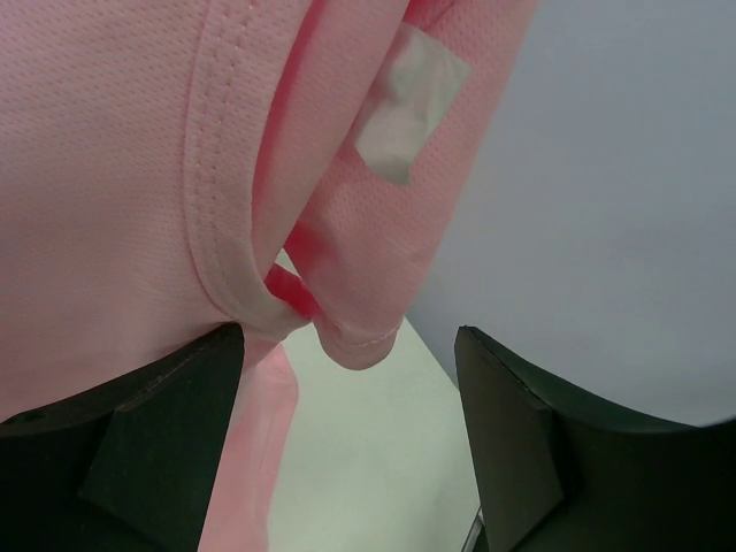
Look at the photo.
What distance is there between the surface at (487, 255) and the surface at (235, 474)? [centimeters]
42.8 centimeters
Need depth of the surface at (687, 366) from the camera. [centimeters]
52.7 centimeters
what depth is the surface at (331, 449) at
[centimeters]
41.0 centimeters
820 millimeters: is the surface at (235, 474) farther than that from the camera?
No
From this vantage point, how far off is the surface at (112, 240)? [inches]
3.9 inches
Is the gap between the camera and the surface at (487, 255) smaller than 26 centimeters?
No
